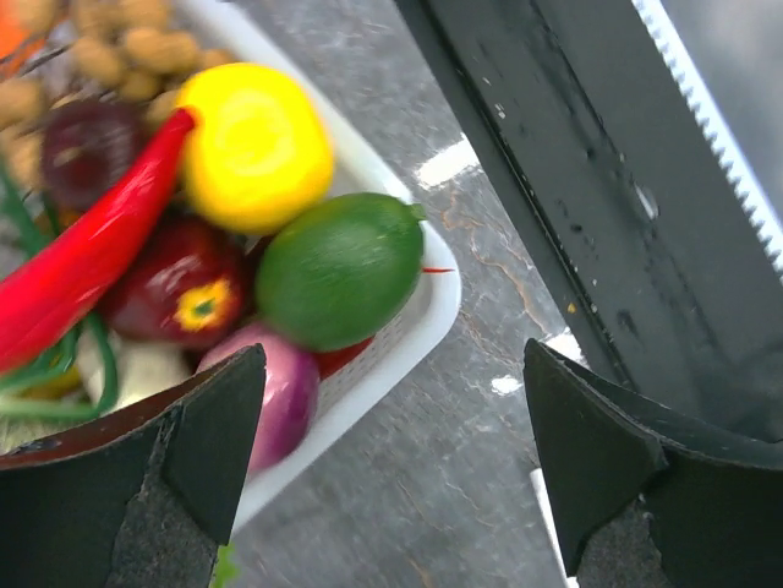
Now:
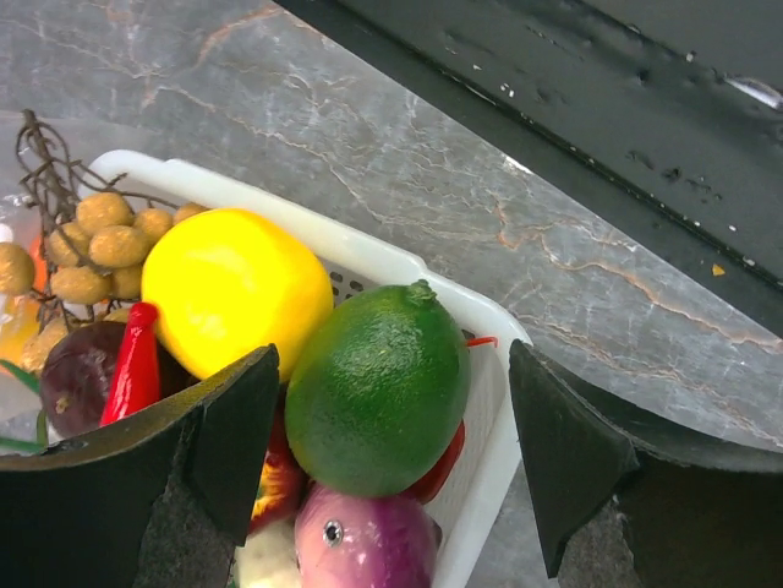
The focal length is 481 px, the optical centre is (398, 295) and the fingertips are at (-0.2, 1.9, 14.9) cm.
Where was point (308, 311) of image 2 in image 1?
[316, 189]
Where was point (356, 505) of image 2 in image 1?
[281, 350]
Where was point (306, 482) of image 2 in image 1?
[245, 318]
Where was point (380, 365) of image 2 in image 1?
[371, 247]
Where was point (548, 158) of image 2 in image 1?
[502, 176]
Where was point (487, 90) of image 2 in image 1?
[485, 101]
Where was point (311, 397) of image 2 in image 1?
[299, 250]
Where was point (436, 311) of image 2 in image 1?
[419, 231]
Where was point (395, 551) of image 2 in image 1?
[296, 400]
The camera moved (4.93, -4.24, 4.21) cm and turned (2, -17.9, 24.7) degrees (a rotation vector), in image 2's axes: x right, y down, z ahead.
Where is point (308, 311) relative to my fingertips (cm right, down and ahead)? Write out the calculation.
In image 1: (316, 189)
Lens distortion: small
Corrected for the turn = (316, 189) rotated by (-2, 17.9, -24.7) degrees = (430, 219)
Parallax in x = 430 - 308 = 122 px
Pixels from centre = 430 - 398 = 32 px
Depth = (focal length * move right - pixels from centre * move ahead) / parallax = (481 * 4.93 - 32 * 4.21) / 122 = (2371.33 - 134.72) / 122 = 2236.61 / 122 = 18.3 cm
Right of the camera = (x - centre x) * depth / focal length = (308 - 398) * 18.3 / 481 = -3.4 cm
Down from the camera = (y - centre y) * depth / focal length = (311 - 295) * 18.3 / 481 = 0.6 cm
Offset = (right, down, depth) - fingertips = (-3.4, 0.6, 18.3) - (-0.2, 1.9, 14.9) = (-3.2, -1.3, 3.4) cm
Would the fingertips close on that exact spot? no
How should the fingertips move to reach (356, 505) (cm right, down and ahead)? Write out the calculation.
In image 1: (281, 350)
Lens distortion: small
Corrected for the turn = (281, 350) rotated by (-2, 17.9, -24.7) degrees = (466, 377)
Parallax in y = 377 - 505 = -128 px
Pixels from centre = 377 - 295 = 82 px
Depth = (focal length * move down - pixels from centre * move ahead) / parallax = (481 * (-4.24) - 82 * 4.21) / (-128) = (-2039.44 - 345.22) / (-128) = -2384.66 / (-128) = 18.6 cm
Right of the camera = (x - centre x) * depth / focal length = (356 - 398) * 18.6 / 481 = -1.6 cm
Down from the camera = (y - centre y) * depth / focal length = (505 - 295) * 18.6 / 481 = 8.1 cm
Offset = (right, down, depth) - fingertips = (-1.6, 8.1, 18.6) - (-0.2, 1.9, 14.9) = (-1.4, 6.2, 3.7) cm
Would the fingertips close on that exact spot? no
